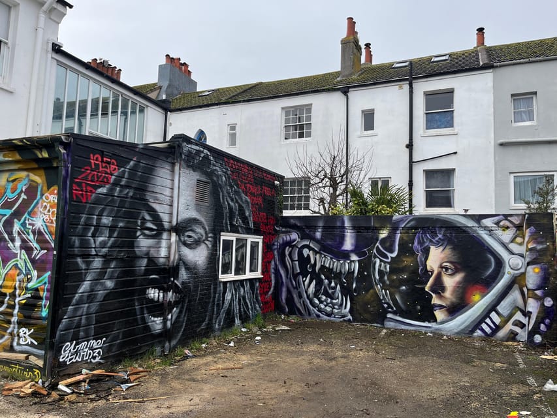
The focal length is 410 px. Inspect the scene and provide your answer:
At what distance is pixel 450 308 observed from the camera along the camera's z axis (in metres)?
8.81

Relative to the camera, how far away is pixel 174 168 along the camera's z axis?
7.04m

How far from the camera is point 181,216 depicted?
7.09m

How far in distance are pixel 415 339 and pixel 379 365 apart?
2.18 m

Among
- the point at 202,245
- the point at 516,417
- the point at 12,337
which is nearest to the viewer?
the point at 516,417

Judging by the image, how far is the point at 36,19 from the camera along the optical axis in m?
9.52

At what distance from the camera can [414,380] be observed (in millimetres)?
5930

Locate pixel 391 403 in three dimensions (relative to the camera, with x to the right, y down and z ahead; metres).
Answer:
(1.40, 2.41, 5.03)

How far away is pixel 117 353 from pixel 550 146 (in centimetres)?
1431

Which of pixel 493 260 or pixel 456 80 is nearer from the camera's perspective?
pixel 493 260

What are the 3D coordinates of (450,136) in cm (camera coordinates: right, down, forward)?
(620, -262, 1464)

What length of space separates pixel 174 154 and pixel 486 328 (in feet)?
23.6

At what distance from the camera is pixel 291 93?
55.6 feet

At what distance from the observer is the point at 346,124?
16078 millimetres

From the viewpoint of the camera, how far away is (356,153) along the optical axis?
15.8m

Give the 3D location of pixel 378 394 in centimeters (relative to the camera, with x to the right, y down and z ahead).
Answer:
(131, 243, 535)

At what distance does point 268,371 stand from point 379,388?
1.69 metres

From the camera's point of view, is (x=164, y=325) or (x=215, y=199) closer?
(x=164, y=325)

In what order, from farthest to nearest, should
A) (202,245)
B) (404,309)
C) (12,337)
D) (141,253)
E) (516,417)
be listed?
(404,309), (202,245), (141,253), (12,337), (516,417)

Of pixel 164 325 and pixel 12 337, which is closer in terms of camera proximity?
pixel 12 337

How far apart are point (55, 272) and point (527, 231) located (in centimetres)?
836

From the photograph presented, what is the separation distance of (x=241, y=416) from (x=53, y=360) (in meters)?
2.45

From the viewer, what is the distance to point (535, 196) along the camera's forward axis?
13336 mm
